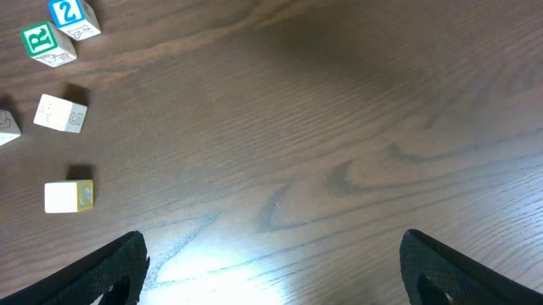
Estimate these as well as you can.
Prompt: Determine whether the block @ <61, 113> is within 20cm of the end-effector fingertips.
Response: No.

